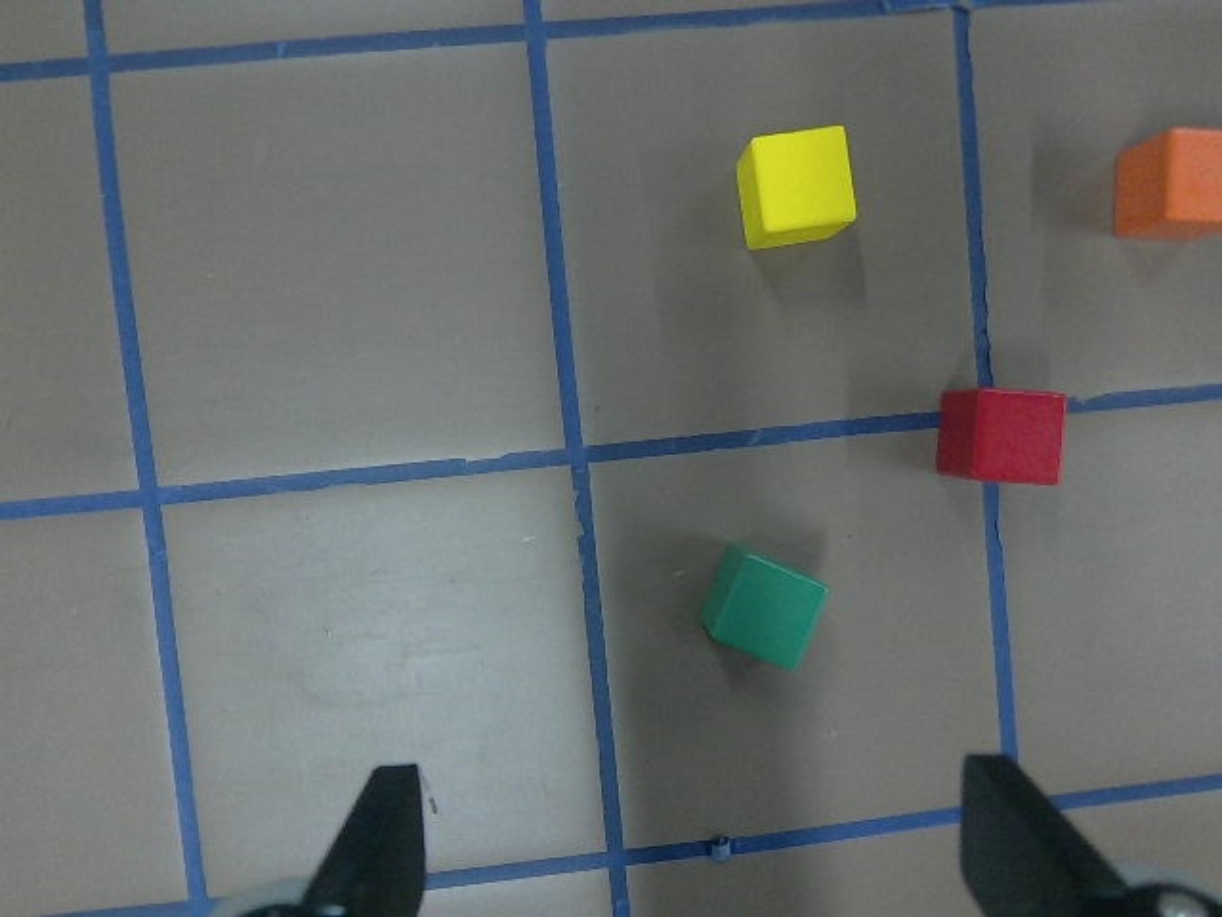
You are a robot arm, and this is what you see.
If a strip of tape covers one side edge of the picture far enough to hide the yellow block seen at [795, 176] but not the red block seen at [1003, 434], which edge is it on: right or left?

Left

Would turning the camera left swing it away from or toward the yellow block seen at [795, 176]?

Away from

